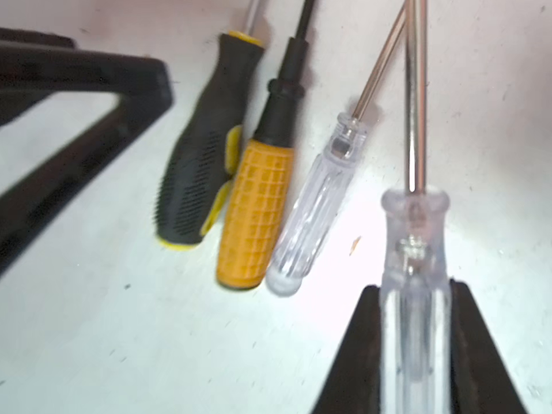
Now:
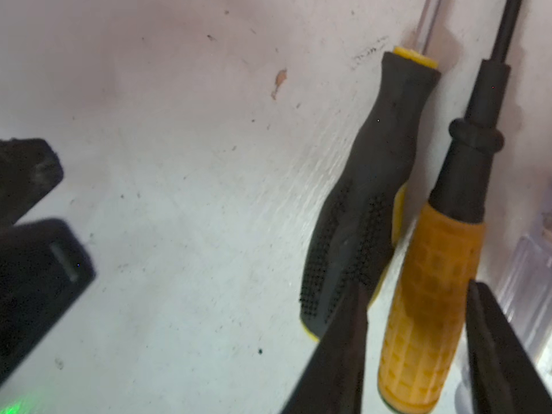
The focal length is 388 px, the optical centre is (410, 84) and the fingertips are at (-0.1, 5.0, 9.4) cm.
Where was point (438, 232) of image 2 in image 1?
[254, 153]
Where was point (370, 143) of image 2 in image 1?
[209, 97]
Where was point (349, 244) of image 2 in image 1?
[190, 167]
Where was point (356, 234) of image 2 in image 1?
[196, 159]
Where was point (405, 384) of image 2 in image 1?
[230, 265]
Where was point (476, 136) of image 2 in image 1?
[285, 88]
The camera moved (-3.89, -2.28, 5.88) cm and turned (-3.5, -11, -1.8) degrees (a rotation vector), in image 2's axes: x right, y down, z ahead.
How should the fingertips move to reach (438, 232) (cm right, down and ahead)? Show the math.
Same point in image 1: (254, 153)
Lens distortion: small
Without the rotation = (254, 153) rotated by (3.5, 11, 1.8) degrees = (335, 122)
Parallax in y = 122 − 232 = -110 px
Pixels from centre = 122 − 84 = 38 px
Depth = (focal length × move down − pixels from centre × move ahead) ÷ parallax = (388 × (-2.28) − 38 × 5.88) ÷ (-110) = (-884.64 − 223.44) ÷ (-110) = -1108.08 ÷ (-110) = 10.1 cm
Right of the camera ≈ 0.7 cm
Down from the camera ≈ 3.6 cm
From the fingertips = (right, down, depth) − fingertips = (0.7, 3.6, 10.1) − (-0.1, 5.0, 9.4) = (0.8, -1.4, 0.7) cm
Would closing now pinch that exact spot? maybe
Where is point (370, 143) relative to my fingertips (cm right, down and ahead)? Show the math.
Same point in image 1: (209, 97)
Lens distortion: small
Without the rotation = (209, 97) rotated by (3.5, 11, 1.8) degrees = (296, 68)
Parallax in y = 68 − 143 = -75 px
Pixels from centre = 68 − 84 = -16 px
Depth = (focal length × move down − pixels from centre × move ahead) ÷ parallax = (388 × (-2.28) − (-16) × 5.88) ÷ (-75) = (-884.64 − (-94.08)) ÷ (-75) = -790.56 ÷ (-75) = 10.5 cm
Right of the camera = (x − centre x) × depth ÷ focal length = (370 − 410) × 10.5 ÷ 388 = -1.1 cm
Down from the camera = (y − centre y) × depth ÷ focal length = (143 − 84) × 10.5 ÷ 388 = 1.6 cm
From the fingertips = (right, down, depth) − fingertips = (-1.1, 1.6, 10.5) − (-0.1, 5.0, 9.4) = (-1.0, -3.4, 1.1) cm
Would closing now pinch that exact spot? no
